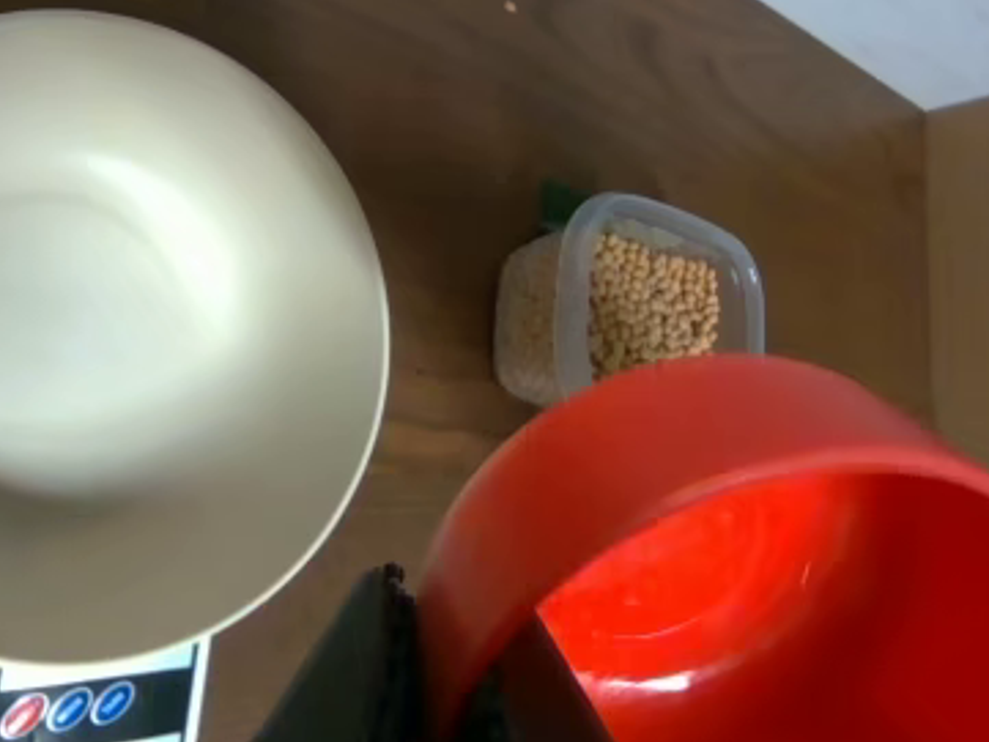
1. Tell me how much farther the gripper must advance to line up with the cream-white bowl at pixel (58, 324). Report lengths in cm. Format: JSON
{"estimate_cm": 17.8}
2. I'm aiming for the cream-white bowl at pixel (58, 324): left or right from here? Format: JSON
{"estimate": "left"}
